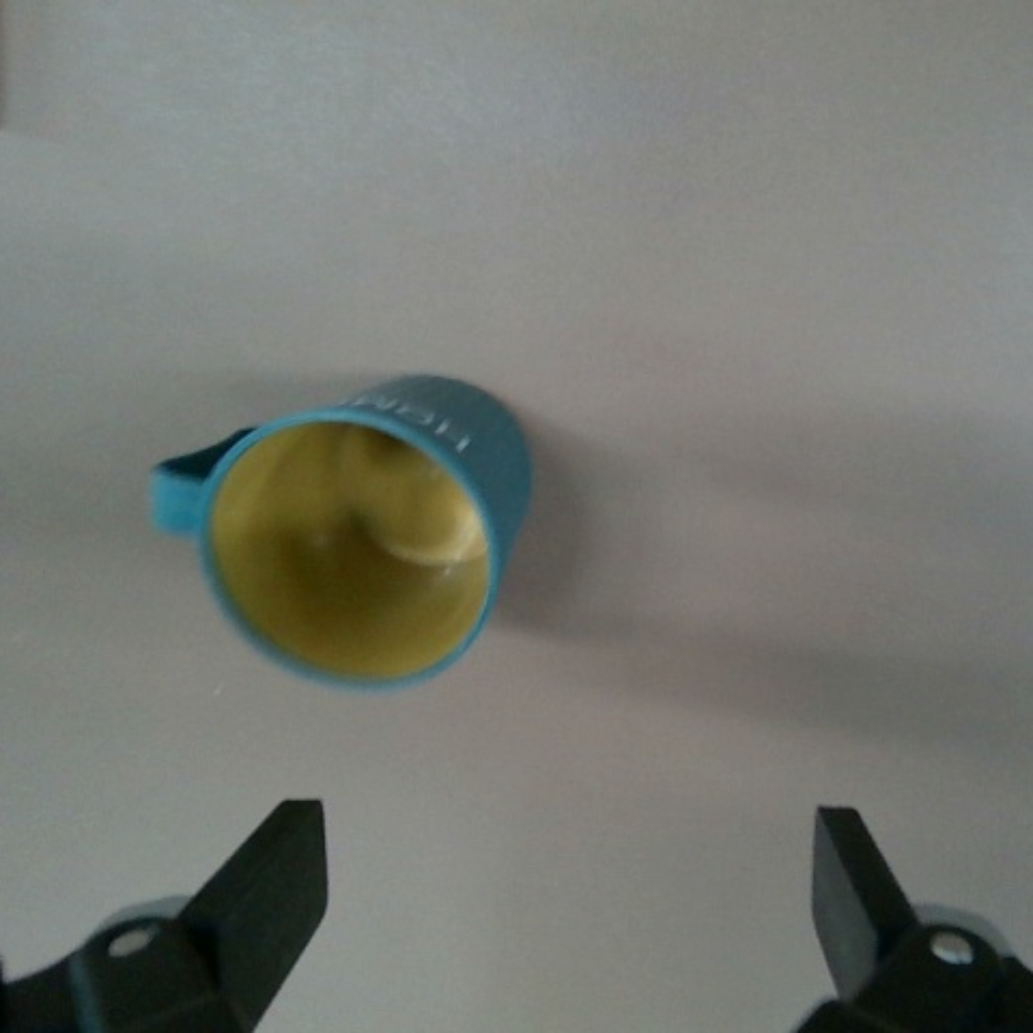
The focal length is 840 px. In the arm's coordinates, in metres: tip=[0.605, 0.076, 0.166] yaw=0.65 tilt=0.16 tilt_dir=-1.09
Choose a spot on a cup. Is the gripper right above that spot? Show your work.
Cup: at (356, 526)
Where the gripper would land: (611, 555)
Gap right in the image ≈ -0.098 m
Gap up in the image ≈ 0.014 m
Image right, in the arm's axes = (cos(yaw), sin(yaw)) = (cos(0.65), sin(0.65)) = (0.796, 0.605)
Image up, in the arm's axes = (-sin(yaw), cos(yaw)) = (-0.605, 0.796)
Move = gap right × image right + gap up × image up = -0.098 × (0.796, 0.605) + 0.014 × (-0.605, 0.796) = (-0.086, -0.048) m
Goal = tip + move = (0.605, 0.076) + (-0.086, -0.048) = (0.519, 0.028) m
Distance to move = √((-0.086)² + (-0.048)²) = 0.098 m
Lined up (within 0.02 m)? 0.098 ≥ 0.02, so no
